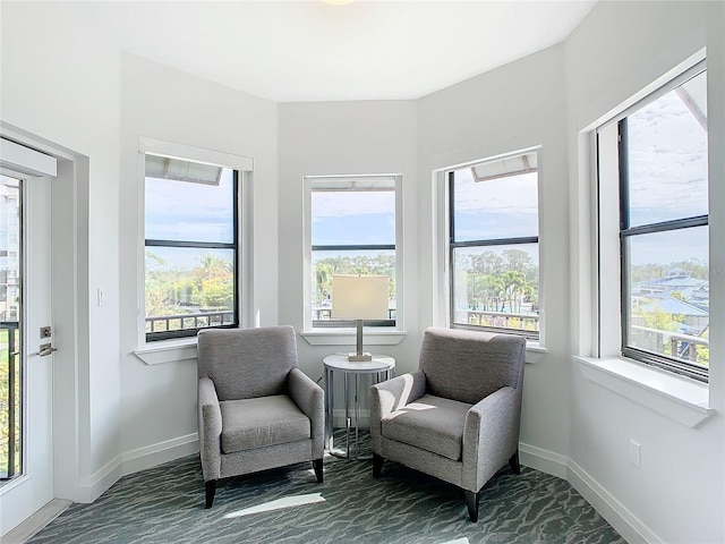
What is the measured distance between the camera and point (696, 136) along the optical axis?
1.87 metres

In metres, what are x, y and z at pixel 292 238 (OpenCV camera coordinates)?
(-0.58, -0.28, 3.49)

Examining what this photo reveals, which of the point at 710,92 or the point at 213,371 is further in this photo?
the point at 213,371

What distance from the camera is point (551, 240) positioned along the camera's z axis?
2740 millimetres

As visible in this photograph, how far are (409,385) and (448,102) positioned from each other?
2.14 metres

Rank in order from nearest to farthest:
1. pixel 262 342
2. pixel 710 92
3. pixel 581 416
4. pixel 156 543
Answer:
pixel 710 92, pixel 156 543, pixel 581 416, pixel 262 342

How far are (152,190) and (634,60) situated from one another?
3006mm

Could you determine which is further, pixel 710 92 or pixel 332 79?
pixel 332 79

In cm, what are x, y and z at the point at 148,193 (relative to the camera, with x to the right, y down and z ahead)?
(-152, -56, 300)

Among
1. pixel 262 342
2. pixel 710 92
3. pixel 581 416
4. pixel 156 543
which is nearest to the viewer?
pixel 710 92

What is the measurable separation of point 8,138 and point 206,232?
139 cm

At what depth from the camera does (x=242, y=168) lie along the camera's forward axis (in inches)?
130

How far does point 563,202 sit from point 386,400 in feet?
5.50

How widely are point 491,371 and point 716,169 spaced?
158cm

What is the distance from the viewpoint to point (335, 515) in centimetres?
229

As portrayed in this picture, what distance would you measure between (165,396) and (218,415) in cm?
85

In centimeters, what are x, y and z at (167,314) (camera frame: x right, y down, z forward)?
(-142, 31, 307)

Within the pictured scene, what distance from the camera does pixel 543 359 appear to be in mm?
2787

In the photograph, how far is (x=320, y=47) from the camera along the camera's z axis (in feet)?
8.75

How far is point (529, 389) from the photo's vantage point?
287cm

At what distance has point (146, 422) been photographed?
2.87 m

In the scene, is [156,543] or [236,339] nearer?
[156,543]

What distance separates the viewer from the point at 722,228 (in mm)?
1569
